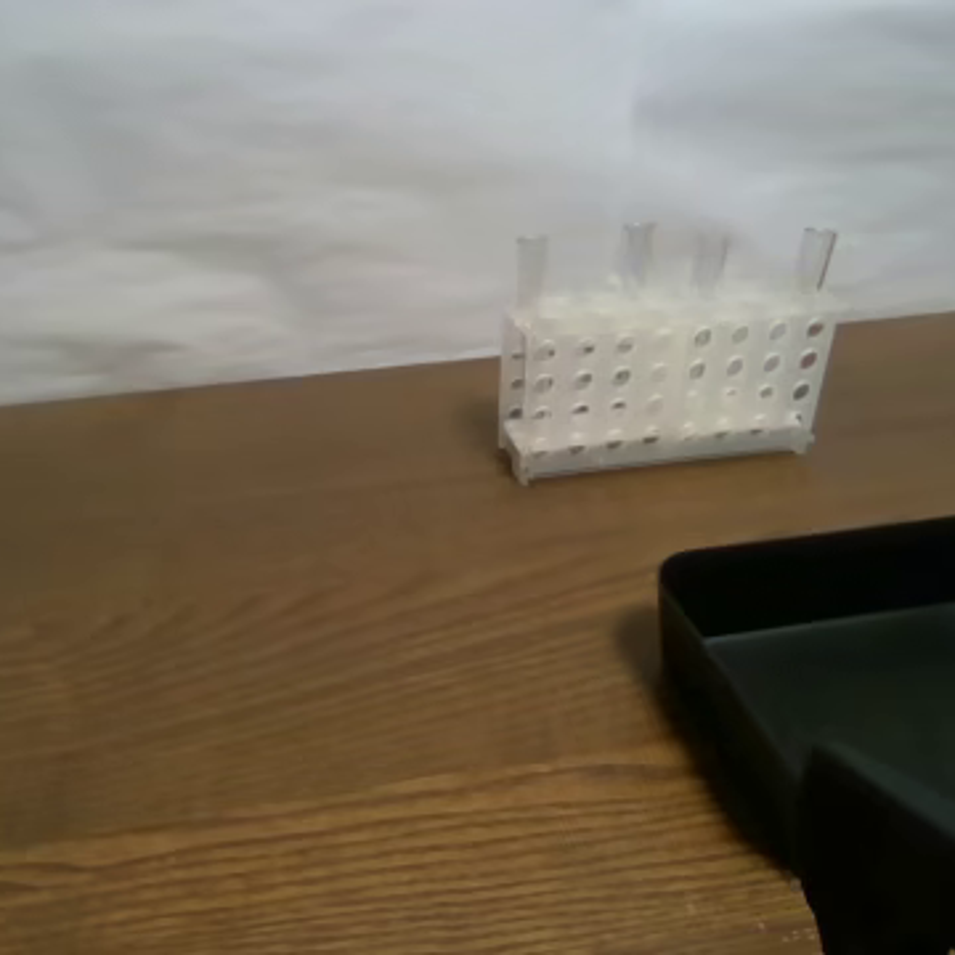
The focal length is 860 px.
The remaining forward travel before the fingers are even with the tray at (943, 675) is 21.7 cm.
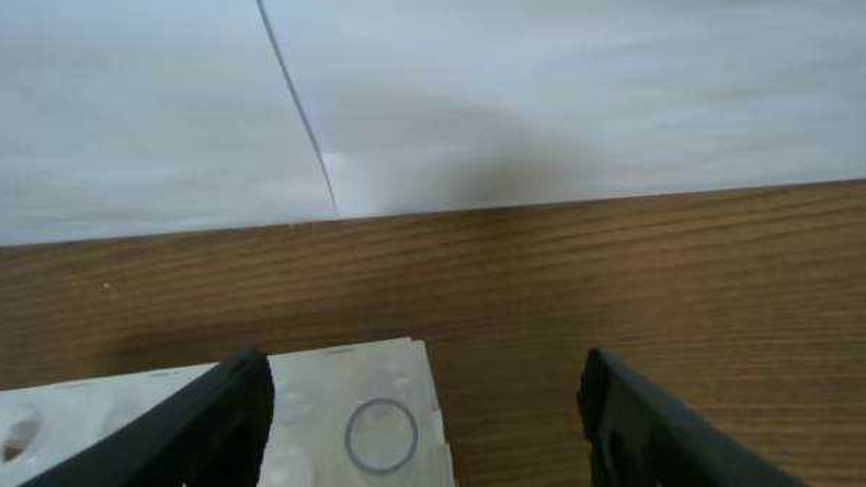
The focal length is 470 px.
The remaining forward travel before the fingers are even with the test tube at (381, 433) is 2.6 cm.
